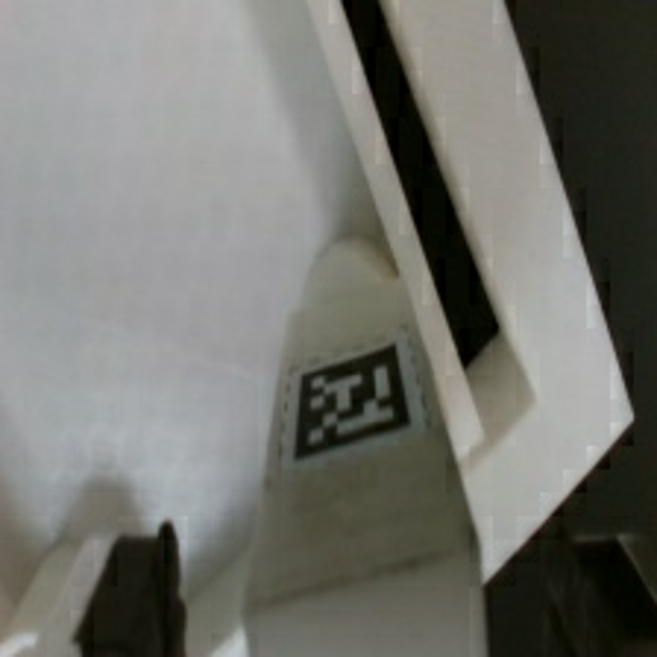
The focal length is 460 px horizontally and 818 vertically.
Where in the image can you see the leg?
(359, 412)

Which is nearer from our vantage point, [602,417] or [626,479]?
[602,417]

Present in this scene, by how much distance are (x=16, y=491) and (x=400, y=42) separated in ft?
0.484

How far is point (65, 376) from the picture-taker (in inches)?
5.84

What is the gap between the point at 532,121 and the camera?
0.352 feet

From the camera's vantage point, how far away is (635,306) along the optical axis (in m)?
0.146

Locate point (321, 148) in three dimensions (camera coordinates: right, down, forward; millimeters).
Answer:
(-4, -29, 135)

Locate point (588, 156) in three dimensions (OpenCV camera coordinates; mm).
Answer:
(75, -28, 137)

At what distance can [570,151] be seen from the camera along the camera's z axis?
0.449 ft

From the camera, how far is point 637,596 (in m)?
0.073

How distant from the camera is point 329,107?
132mm

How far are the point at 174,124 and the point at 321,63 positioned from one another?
0.043 metres

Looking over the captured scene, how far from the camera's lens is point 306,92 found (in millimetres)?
132

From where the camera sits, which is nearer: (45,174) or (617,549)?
(617,549)

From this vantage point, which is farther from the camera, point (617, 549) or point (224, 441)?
point (224, 441)

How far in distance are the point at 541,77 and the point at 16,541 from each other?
0.188 meters

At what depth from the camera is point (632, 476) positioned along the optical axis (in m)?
0.157

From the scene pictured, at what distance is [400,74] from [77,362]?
4.36 inches
